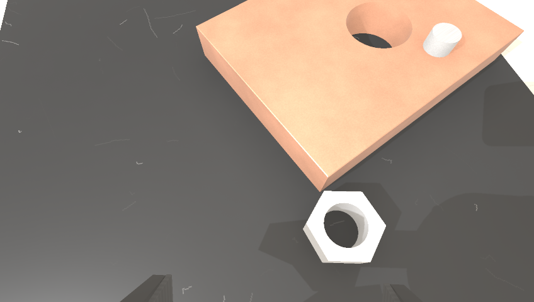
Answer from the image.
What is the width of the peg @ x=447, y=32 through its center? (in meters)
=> approximately 0.02 m
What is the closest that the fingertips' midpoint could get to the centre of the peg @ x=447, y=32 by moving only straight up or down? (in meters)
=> approximately 0.19 m
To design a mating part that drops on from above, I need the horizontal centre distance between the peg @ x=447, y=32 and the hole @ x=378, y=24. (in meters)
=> approximately 0.04 m
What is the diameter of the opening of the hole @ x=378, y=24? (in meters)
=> approximately 0.05 m
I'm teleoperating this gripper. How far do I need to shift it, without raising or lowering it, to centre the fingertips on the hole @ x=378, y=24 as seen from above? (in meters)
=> approximately 0.19 m
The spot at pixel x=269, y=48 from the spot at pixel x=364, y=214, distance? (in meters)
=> approximately 0.13 m
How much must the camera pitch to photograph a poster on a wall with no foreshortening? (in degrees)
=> approximately 65°
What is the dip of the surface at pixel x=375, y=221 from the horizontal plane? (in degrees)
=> approximately 0°
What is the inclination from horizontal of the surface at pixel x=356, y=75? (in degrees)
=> approximately 0°
